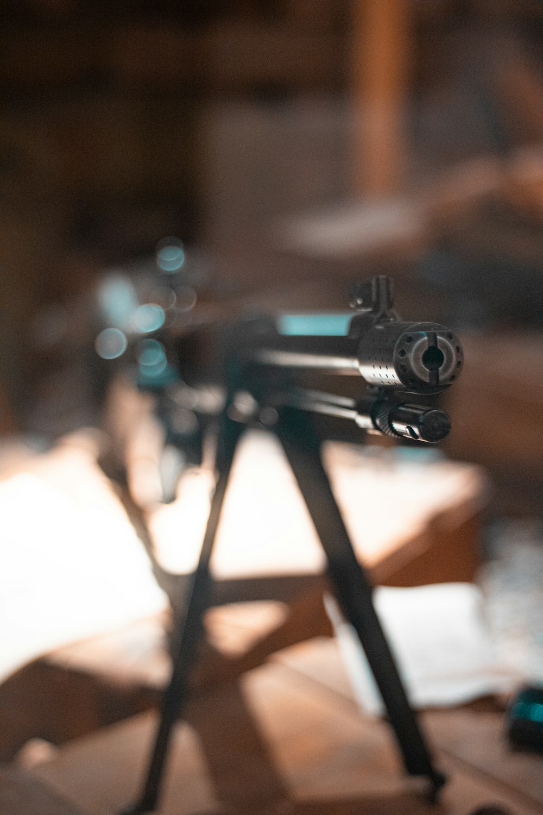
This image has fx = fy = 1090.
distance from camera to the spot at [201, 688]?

696 millimeters

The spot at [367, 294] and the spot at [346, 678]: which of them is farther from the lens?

the spot at [346, 678]

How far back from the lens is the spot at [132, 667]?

718 millimeters

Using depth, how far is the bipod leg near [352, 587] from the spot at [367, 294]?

157 millimeters

